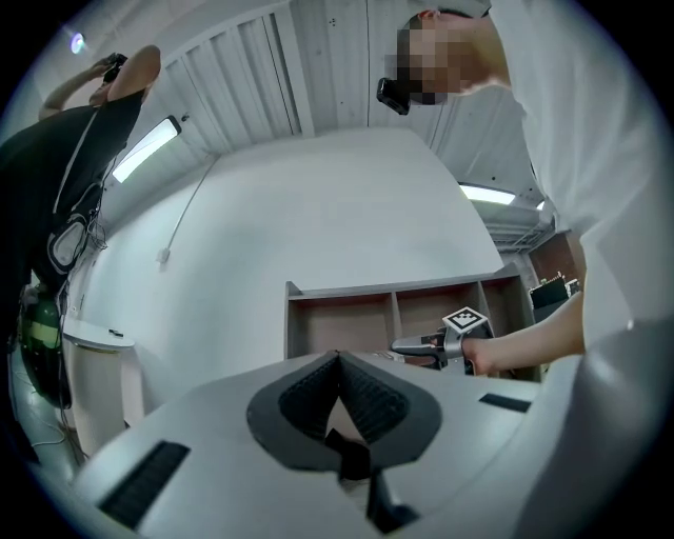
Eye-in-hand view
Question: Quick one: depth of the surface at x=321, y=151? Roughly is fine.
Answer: 101cm

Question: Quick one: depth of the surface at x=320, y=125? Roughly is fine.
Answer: 121cm

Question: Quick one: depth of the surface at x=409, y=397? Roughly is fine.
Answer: 5cm

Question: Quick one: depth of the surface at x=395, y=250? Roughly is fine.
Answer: 63cm

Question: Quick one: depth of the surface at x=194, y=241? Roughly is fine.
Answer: 74cm

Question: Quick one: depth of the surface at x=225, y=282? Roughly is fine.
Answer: 62cm

